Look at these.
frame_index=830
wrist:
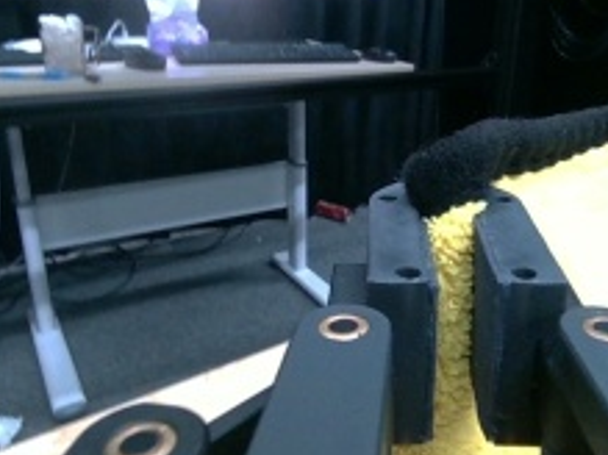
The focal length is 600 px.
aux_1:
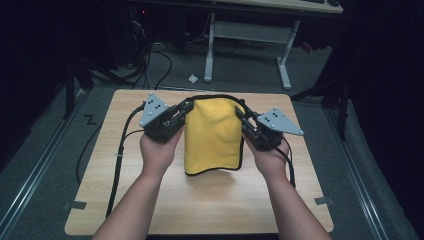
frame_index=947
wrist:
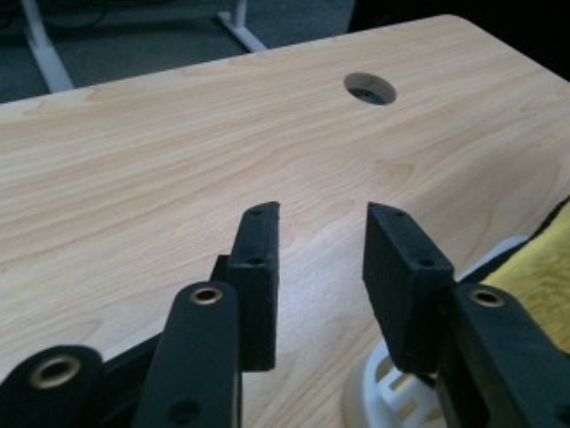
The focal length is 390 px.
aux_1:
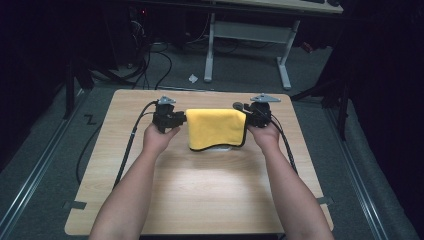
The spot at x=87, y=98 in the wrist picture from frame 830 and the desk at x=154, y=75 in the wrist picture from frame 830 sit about 0.23 metres from each other.
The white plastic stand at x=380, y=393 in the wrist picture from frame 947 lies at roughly 0.16 metres from the camera.
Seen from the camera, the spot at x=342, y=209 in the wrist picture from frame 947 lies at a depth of 0.25 metres.
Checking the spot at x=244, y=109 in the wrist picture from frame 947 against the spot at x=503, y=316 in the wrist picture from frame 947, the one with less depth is the spot at x=503, y=316 in the wrist picture from frame 947.
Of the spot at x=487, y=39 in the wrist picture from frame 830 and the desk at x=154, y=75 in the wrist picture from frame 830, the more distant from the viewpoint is the spot at x=487, y=39 in the wrist picture from frame 830.
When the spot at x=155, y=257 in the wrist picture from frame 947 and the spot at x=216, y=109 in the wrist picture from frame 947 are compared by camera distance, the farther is the spot at x=216, y=109 in the wrist picture from frame 947.
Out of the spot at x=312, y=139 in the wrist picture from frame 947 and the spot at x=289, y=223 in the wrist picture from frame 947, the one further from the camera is the spot at x=312, y=139 in the wrist picture from frame 947.
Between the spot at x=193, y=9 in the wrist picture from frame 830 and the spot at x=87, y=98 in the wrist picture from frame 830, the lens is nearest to the spot at x=87, y=98 in the wrist picture from frame 830.
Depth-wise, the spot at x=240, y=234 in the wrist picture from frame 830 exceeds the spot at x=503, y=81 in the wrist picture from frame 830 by 0.86 metres.
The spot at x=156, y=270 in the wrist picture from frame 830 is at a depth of 2.02 metres.
